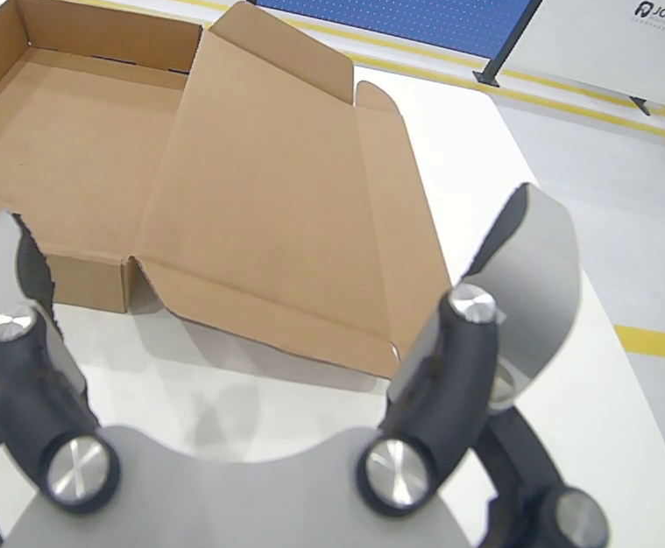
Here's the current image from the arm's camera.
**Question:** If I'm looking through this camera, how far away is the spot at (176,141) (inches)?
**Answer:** 11.9 in.

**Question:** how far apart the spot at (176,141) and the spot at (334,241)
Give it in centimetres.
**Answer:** 15.2 cm.

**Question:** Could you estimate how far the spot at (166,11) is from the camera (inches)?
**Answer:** 76.6 in.

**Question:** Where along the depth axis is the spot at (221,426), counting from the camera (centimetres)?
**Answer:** 27.6 cm.

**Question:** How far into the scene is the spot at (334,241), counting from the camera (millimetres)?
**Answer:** 357 mm.

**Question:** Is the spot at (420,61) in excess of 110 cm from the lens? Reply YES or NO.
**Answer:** YES.

